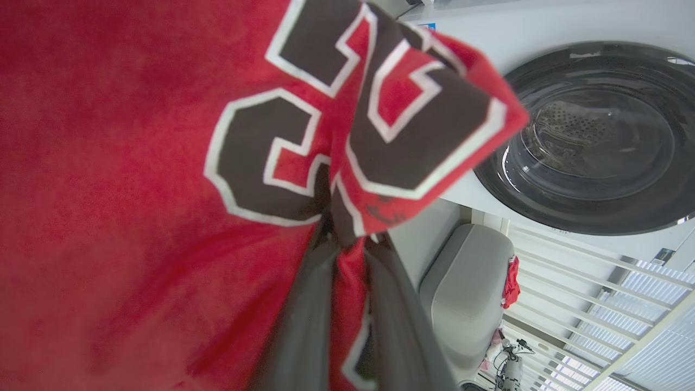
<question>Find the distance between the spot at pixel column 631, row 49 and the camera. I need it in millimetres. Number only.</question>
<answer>399</answer>
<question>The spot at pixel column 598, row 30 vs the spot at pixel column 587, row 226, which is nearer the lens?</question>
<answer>spot at pixel column 598, row 30</answer>
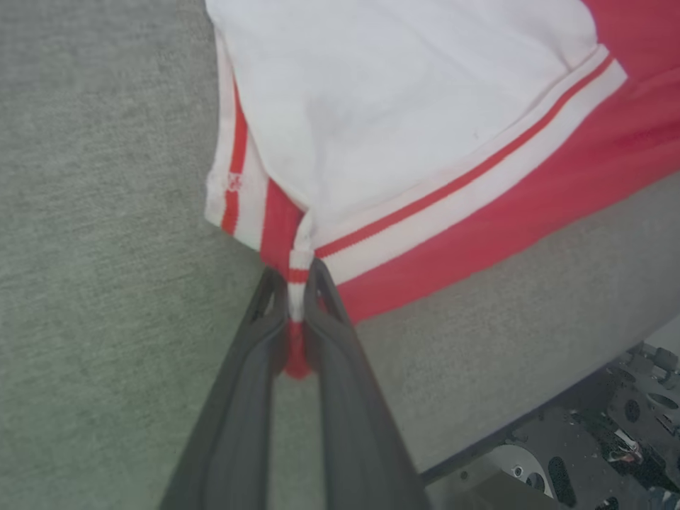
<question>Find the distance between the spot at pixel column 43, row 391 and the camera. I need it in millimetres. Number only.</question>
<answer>89</answer>
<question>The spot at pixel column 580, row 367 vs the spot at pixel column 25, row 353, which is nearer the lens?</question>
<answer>spot at pixel column 25, row 353</answer>
